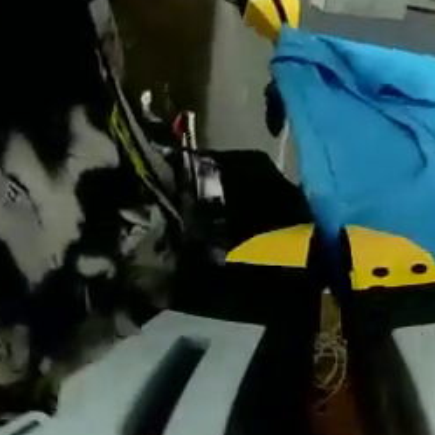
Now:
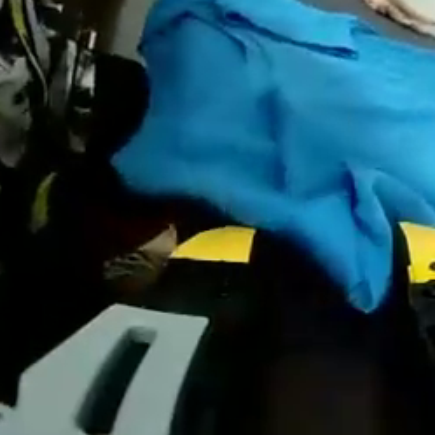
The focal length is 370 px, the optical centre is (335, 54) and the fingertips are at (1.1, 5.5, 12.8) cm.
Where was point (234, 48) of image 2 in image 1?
[402, 133]
